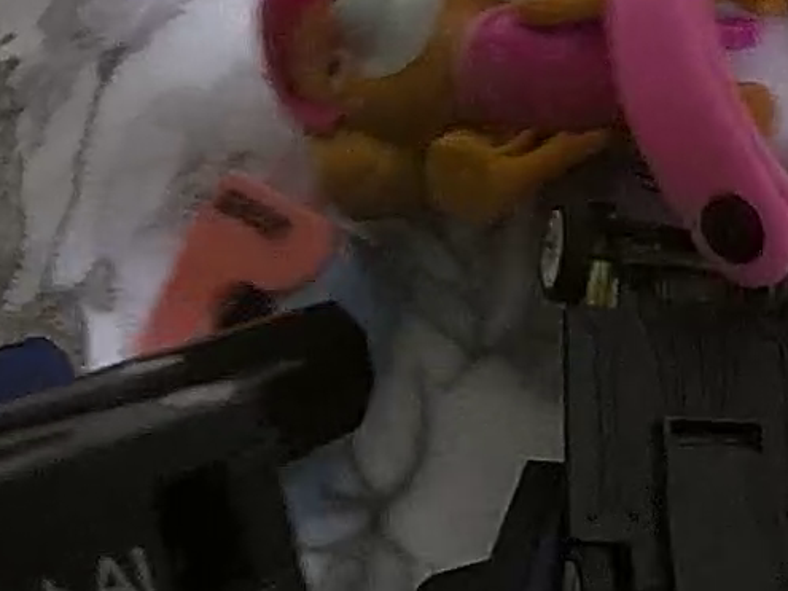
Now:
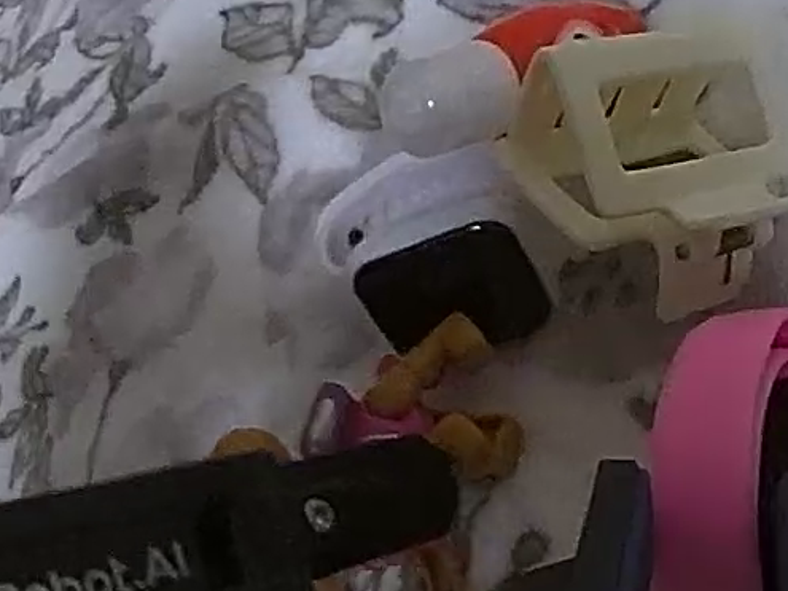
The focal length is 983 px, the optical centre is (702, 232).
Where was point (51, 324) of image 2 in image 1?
[20, 34]
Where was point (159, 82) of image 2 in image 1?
out of view
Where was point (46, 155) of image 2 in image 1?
out of view
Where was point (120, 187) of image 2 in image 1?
out of view
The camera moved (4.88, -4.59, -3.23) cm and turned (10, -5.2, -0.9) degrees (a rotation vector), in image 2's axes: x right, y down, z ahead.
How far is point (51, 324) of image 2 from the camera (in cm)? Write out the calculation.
In image 1: (20, 34)
Lens distortion: too large to triangulate
Depth ≈ 26.2 cm
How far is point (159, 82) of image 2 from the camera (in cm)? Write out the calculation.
In image 1: out of view, so can't triangulate
Depth ≈ 30.4 cm
